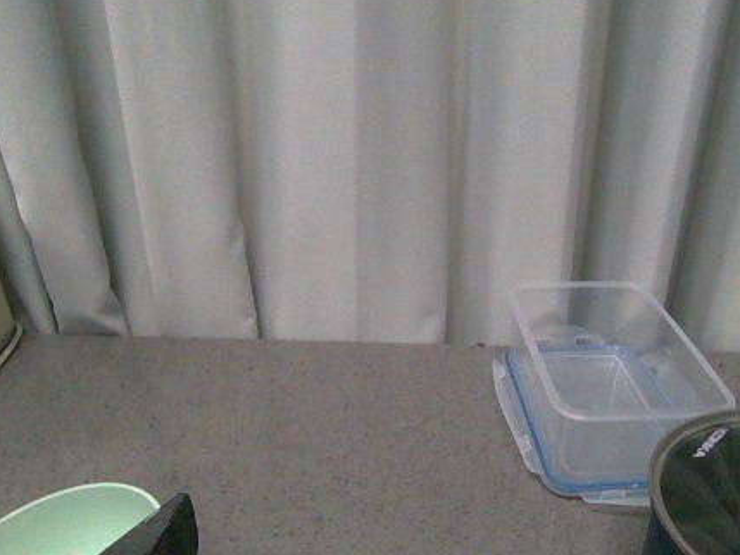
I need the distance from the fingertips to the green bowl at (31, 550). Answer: around 394 millimetres
